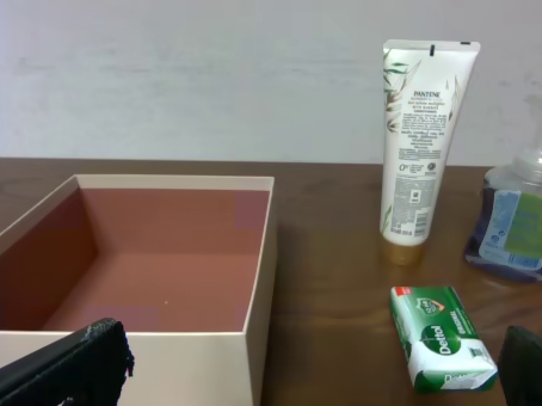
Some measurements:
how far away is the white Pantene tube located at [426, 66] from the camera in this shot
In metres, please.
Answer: 0.32
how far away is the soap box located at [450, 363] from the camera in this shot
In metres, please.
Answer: 0.26
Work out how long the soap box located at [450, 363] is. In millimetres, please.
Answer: 84
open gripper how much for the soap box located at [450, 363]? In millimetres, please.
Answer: 56
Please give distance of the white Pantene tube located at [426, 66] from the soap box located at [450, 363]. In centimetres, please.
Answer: 23
